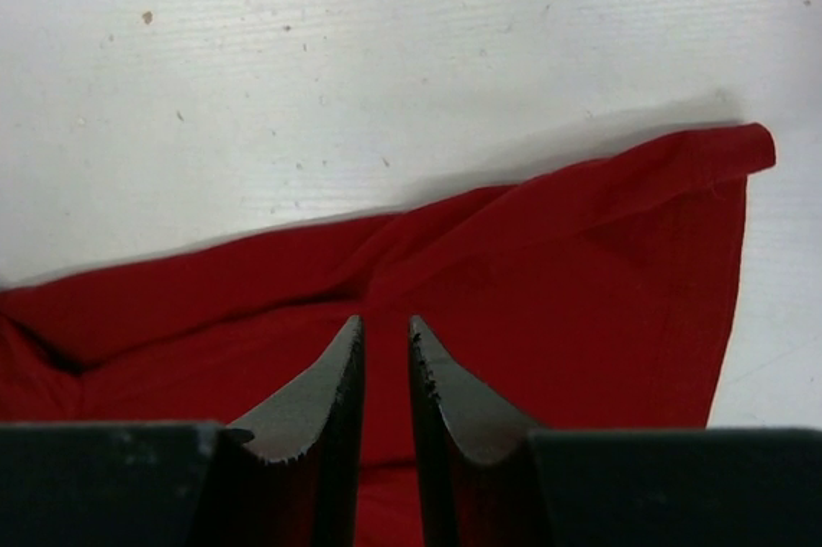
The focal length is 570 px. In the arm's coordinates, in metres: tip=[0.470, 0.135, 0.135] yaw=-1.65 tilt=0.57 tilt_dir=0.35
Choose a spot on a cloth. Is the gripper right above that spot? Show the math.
Cloth: at (577, 285)
Going straight down, the gripper lands at: (453, 202)
Gap right in the picture: about 0.056 m
Gap up in the picture: about -0.040 m
Picture right, in the arm's axes = (cos(yaw), sin(yaw)) = (cos(-1.65), sin(-1.65)) = (-0.079, -0.997)
Picture up, in the arm's axes = (-sin(yaw), cos(yaw)) = (0.997, -0.079)
Move = gap right * picture right + gap up * picture up = 0.056 * (-0.079, -0.997) + (-0.040) * (0.997, -0.079) = (-0.044, -0.053) m
Target = tip + move = (0.470, 0.135) + (-0.044, -0.053) = (0.426, 0.082) m
Length of the move = sqrt((-0.044)^2 + (-0.053)^2) = 0.069 m
Lined up (within 0.02 m)? 0.069 >= 0.02, so no
